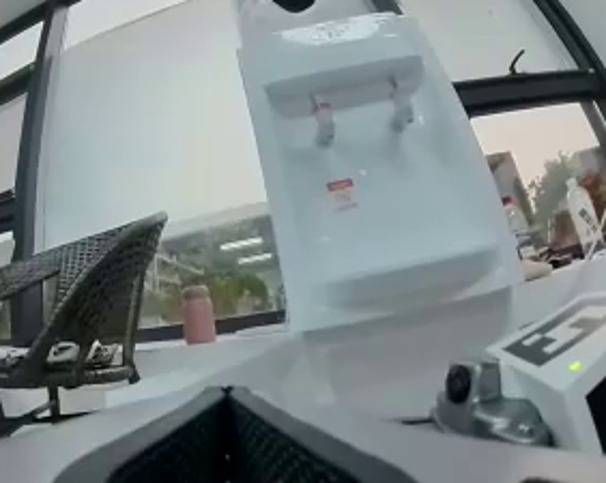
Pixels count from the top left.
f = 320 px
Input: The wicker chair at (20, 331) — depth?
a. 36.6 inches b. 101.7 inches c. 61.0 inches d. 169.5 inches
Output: a
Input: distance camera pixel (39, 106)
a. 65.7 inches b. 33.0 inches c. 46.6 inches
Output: c
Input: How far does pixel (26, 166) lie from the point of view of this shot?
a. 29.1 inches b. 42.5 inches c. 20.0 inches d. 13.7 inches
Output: b
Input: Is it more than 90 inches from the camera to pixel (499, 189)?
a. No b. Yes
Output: a
